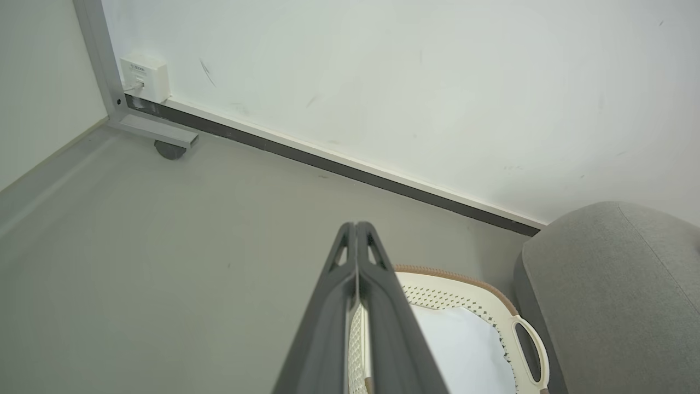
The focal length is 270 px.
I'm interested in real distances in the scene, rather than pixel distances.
The direct distance between the spot at [581, 133] and the spot at [60, 380] works out to 113.1 cm.
The direct distance between the spot at [263, 96] and the spot at [299, 161] works out to 20.3 cm.
The direct distance between the spot at [394, 206] and the spot at [178, 242] works out to 55.8 cm.
